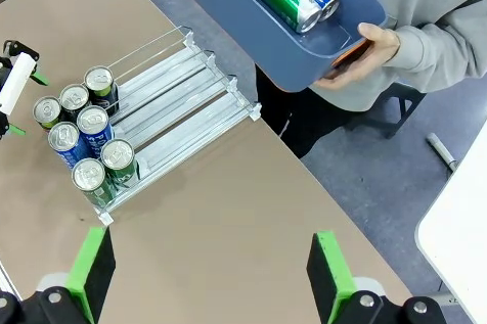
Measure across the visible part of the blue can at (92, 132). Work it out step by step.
Real size ≈ 4.8 cm
Edges: (84, 138), (109, 122)
Size in pixels = √((109 − 84)² + (138 − 122)²) = 30 px
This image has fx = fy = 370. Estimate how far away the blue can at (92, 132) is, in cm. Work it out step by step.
Distance from the camera = focal length × real size ÷ size in pixels = 370 × 4.8 ÷ 30 = 59.2 cm
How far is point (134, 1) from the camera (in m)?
0.864
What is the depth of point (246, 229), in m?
0.665
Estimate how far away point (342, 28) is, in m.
0.554
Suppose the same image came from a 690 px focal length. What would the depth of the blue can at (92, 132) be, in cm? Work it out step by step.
Distance from the camera = focal length × real size ÷ size in pixels = 690 × 4.8 ÷ 30 = 110.4 cm
